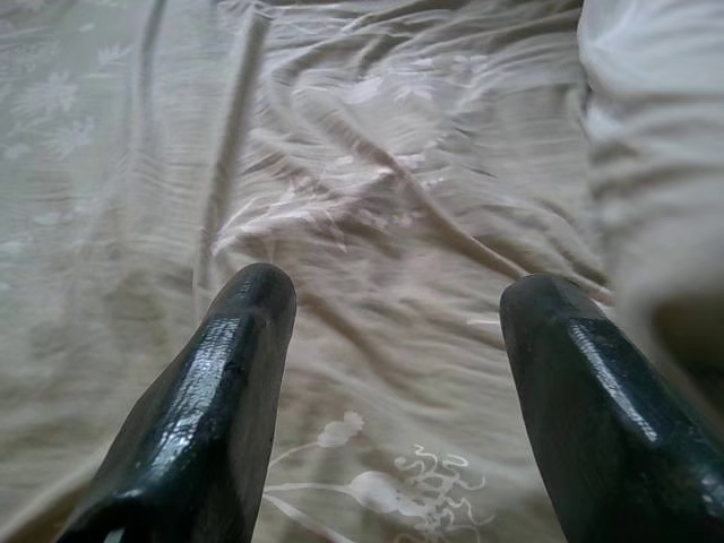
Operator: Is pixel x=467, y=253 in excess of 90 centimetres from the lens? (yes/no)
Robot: no
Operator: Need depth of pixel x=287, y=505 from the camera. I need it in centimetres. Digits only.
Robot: 25.6
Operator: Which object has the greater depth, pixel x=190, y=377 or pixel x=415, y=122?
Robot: pixel x=415, y=122
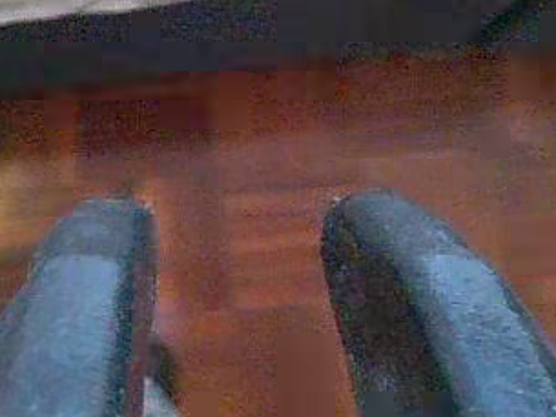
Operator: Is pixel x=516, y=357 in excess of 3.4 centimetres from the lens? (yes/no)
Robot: yes
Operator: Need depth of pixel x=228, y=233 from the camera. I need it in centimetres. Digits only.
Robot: 71.1
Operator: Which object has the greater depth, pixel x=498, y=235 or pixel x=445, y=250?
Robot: pixel x=498, y=235
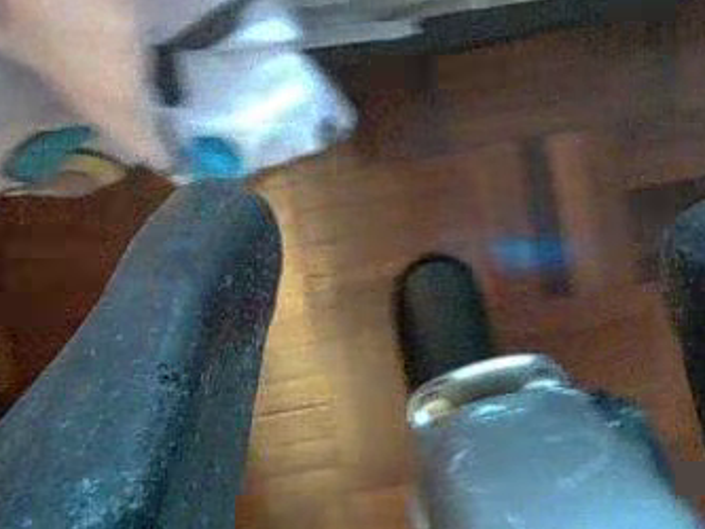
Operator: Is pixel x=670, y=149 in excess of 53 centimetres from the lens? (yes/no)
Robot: yes
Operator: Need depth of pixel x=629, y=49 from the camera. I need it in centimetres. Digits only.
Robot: 65.3
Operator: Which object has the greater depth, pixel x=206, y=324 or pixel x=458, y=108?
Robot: pixel x=458, y=108
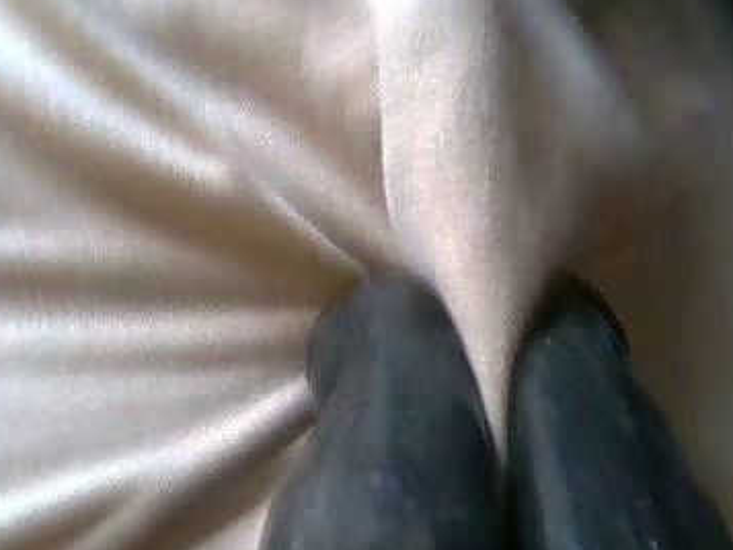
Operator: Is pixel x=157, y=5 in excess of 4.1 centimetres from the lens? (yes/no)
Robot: yes
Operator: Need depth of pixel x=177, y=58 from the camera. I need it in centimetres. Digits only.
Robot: 9.4
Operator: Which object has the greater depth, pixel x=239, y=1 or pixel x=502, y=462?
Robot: pixel x=239, y=1
